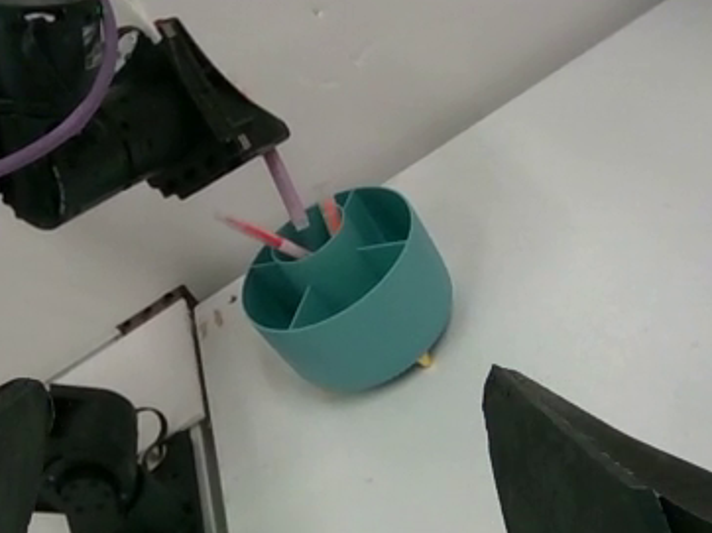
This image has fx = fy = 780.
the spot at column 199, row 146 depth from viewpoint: 0.46 m
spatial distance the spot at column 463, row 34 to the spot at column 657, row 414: 0.45 m
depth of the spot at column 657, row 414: 0.47 m
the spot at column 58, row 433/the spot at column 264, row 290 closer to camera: The spot at column 58, row 433
